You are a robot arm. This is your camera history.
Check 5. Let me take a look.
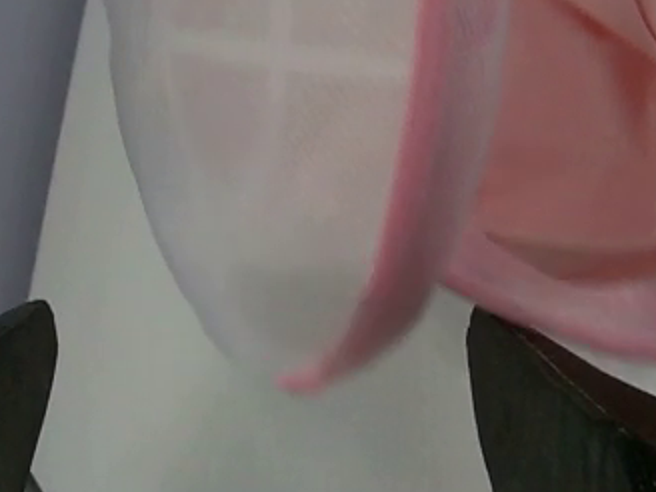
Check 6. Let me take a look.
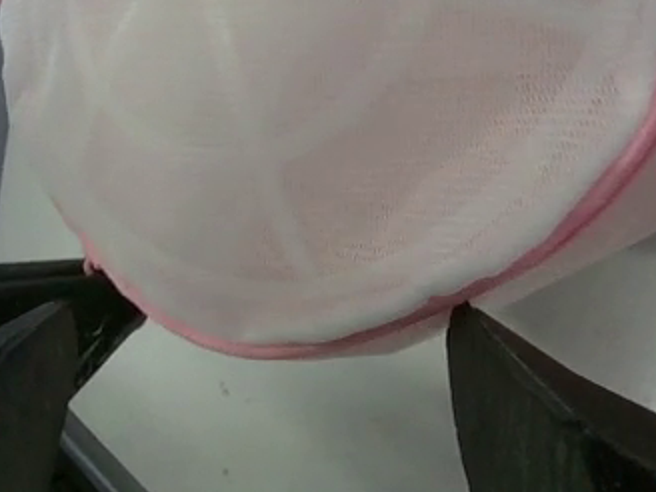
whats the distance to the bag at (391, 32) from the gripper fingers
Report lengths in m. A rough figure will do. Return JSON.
{"value_m": 0.06}
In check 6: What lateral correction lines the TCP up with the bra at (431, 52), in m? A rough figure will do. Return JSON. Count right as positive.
{"right_m": 0.03}
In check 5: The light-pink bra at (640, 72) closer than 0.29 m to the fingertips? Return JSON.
{"value": true}
